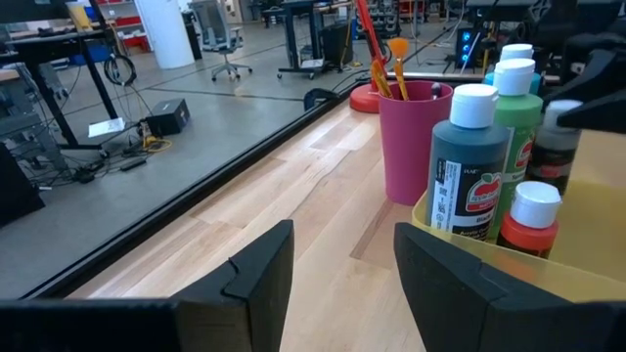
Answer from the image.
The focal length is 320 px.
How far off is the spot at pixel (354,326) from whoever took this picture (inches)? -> 9.5 in.
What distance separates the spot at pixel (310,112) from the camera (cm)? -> 62.6 cm.
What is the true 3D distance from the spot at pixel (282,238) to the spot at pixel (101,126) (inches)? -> 122.1 in.
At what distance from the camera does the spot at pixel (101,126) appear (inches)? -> 102.3 in.
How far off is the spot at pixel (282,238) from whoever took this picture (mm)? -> 91 mm.
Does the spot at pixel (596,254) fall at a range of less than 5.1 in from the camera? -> Nope.
